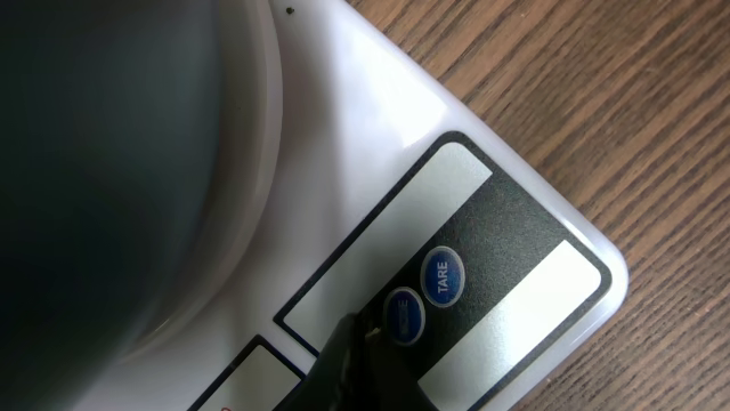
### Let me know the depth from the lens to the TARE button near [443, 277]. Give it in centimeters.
~9.4 centimeters

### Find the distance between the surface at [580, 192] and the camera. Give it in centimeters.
~10.4 centimeters

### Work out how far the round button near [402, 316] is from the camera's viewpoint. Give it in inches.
~3.8 inches

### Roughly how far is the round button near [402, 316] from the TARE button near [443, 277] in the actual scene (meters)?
~0.015 meters

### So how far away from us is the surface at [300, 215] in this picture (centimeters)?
~9.6 centimeters

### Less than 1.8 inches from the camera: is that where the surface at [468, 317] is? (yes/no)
No

